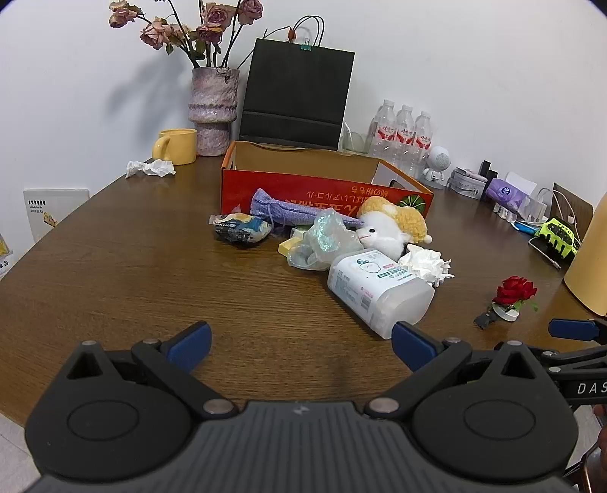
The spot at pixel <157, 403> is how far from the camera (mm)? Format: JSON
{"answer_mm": 54}
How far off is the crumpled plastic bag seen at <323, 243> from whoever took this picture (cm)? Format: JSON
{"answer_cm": 26.9}
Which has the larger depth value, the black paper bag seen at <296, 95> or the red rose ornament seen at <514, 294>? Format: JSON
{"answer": "black paper bag"}
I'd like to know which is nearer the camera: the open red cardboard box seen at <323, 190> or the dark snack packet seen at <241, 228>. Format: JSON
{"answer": "dark snack packet"}
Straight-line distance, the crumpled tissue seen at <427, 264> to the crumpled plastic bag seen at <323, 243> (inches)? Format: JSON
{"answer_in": 5.4}
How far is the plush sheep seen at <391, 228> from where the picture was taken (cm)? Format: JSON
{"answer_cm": 33.0}
